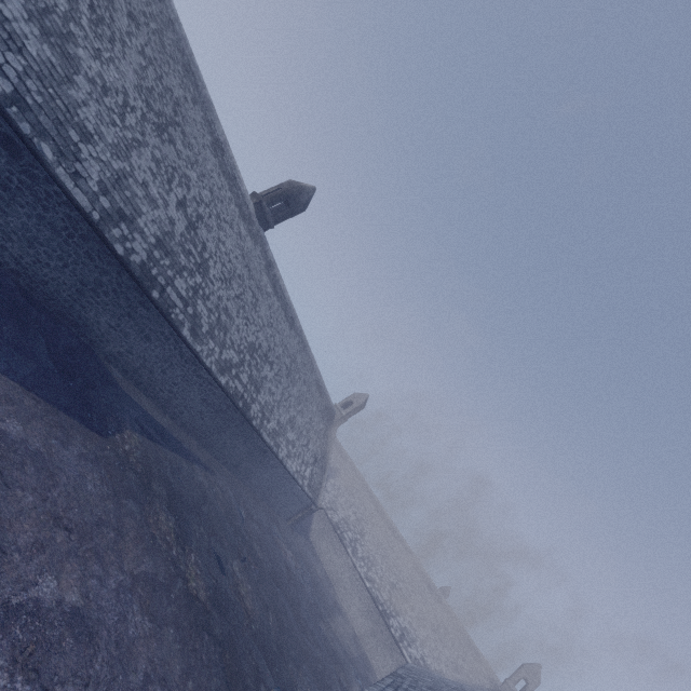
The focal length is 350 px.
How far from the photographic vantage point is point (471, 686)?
88.7 feet

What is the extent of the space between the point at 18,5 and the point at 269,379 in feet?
57.2

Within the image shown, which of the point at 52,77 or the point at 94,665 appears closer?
the point at 94,665

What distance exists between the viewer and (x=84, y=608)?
648cm

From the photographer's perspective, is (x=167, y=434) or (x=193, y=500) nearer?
(x=193, y=500)

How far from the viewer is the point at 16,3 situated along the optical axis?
28.2 feet

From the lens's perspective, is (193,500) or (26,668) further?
(193,500)

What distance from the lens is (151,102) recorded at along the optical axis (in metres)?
12.7

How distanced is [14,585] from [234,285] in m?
14.6

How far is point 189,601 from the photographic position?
980 centimetres

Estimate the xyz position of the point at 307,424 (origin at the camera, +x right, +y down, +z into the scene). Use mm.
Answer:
(-3174, 6571, 28609)

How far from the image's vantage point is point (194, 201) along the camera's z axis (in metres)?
15.1

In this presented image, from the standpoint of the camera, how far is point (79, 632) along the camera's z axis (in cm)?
611

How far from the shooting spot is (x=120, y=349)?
1364 centimetres

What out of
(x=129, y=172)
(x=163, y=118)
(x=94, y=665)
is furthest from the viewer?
(x=163, y=118)

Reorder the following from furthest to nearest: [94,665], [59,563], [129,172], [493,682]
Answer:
1. [493,682]
2. [129,172]
3. [59,563]
4. [94,665]

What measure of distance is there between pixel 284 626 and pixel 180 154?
830 inches

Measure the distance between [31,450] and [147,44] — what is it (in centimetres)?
1401

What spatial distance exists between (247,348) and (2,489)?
1355 centimetres

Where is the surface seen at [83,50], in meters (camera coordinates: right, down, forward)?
(-7.73, -8.71, 10.20)

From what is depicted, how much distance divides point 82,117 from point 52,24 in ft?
7.01

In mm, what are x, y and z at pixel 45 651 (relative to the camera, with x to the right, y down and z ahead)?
(-4681, 4783, 5398)

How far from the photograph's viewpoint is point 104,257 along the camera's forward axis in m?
11.5
